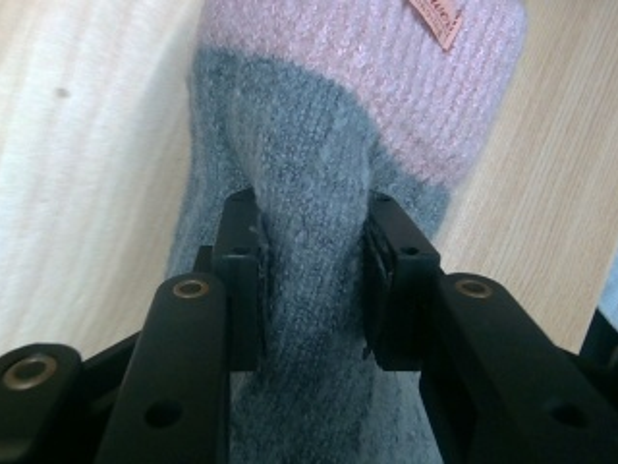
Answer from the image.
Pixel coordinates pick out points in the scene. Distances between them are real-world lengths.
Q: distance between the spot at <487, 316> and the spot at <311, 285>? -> Approx. 1.4 in.
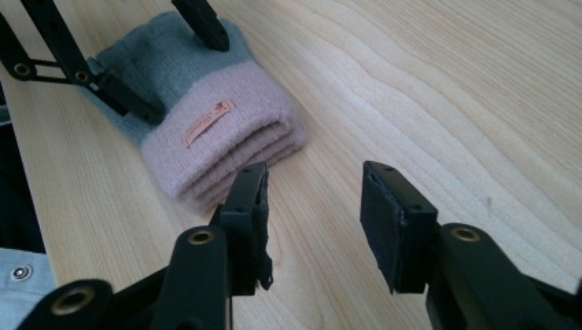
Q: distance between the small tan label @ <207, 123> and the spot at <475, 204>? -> Approx. 5.6 in.
